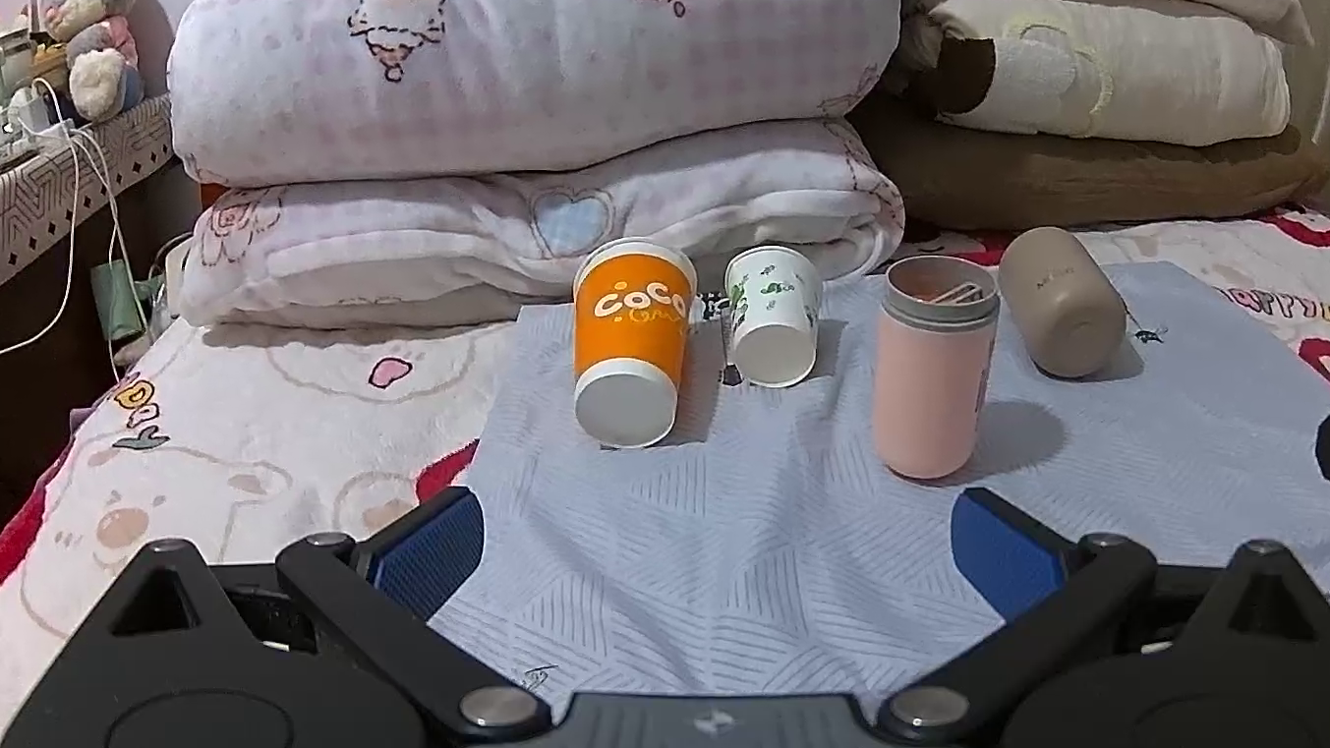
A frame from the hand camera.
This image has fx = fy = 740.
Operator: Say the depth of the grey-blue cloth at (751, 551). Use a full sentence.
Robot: The camera sees the grey-blue cloth at (751, 551) at a depth of 13.8 inches.
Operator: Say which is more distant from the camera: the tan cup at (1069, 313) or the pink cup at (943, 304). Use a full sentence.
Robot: Of the tan cup at (1069, 313) and the pink cup at (943, 304), the camera is farther from the tan cup.
